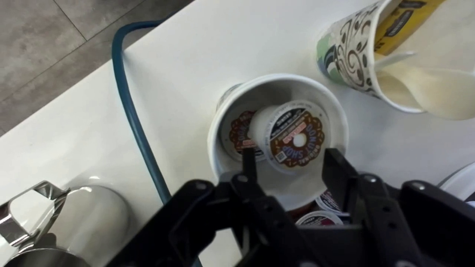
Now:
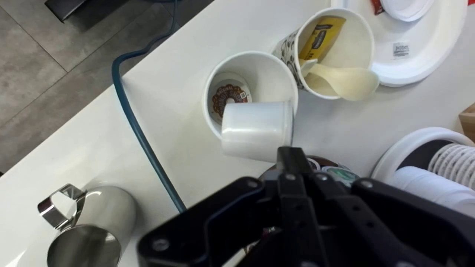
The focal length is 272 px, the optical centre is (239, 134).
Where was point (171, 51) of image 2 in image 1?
[190, 22]
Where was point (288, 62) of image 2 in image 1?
[351, 52]
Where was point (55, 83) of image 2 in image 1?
[73, 51]
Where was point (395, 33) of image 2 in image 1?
out of view
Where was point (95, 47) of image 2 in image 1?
[117, 16]
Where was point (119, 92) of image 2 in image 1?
[117, 70]
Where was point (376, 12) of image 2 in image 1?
out of view
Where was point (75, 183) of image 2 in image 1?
[56, 179]
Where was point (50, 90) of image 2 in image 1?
[68, 57]
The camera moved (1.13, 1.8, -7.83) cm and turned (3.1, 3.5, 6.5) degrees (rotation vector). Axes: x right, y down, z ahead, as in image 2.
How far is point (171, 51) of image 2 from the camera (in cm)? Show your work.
Match in image 1: (190, 22)
Lens distortion: small
Without the rotation = (190, 22) rotated by (-3.1, -3.5, -6.5) degrees = (162, 44)
Shift in x = 162 - 171 = -9 px, too small to triangulate
Estimated depth ≈ 33.1 cm
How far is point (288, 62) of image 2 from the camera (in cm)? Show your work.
Match in image 1: (351, 52)
Lens distortion: small
Without the rotation = (351, 52) rotated by (-3.1, -3.5, -6.5) degrees = (322, 59)
Shift in x = 322 - 288 = 34 px
Pixels from centre = 322 - 239 = 83 px
Depth = (focal length * move right - pixels from centre * move ahead) / shift = (272 * 1.13 - 83 * (-7.83)) / 34 = (307.36 - (-649.89)) / 34 = 957.25 / 34 = 28.2 cm
